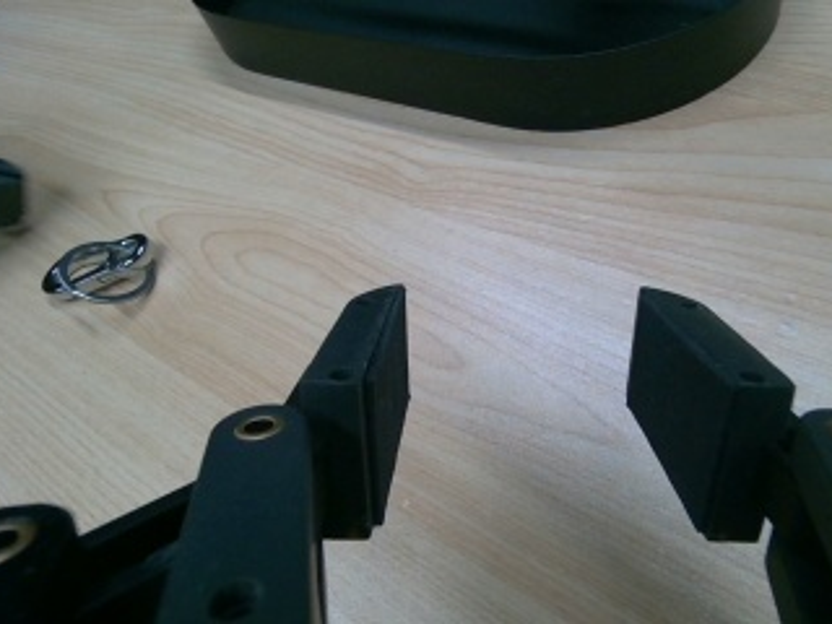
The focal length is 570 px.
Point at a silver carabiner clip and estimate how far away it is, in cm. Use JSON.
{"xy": [97, 266], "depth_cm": 21.0}
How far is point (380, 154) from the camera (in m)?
0.223
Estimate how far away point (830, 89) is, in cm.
19.0
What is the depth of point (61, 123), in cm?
30.0
